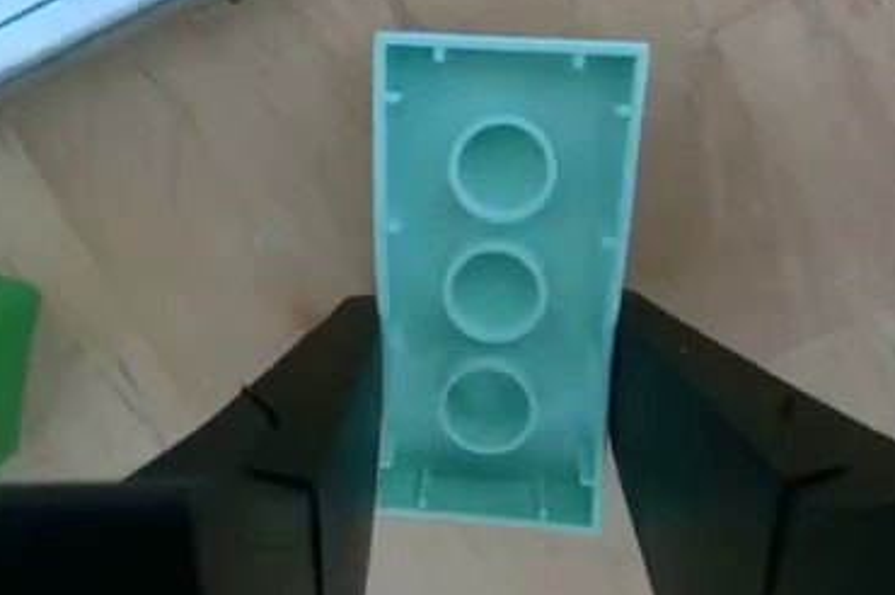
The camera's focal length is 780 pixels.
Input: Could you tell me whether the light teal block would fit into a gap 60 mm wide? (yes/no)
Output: Yes
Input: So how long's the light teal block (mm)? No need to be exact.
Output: 60 mm
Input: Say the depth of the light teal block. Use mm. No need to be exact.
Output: 94 mm
